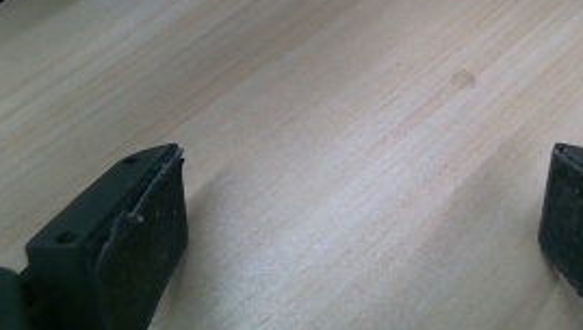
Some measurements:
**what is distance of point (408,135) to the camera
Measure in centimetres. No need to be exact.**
11 cm

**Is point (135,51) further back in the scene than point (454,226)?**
yes

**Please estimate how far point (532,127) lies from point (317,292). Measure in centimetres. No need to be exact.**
7 cm

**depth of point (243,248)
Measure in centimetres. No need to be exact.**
10 cm

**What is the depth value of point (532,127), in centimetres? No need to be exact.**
11 cm

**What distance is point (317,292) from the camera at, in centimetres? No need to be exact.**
10 cm

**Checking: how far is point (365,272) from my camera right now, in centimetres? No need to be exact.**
10 cm

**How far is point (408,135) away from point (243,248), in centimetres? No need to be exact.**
5 cm

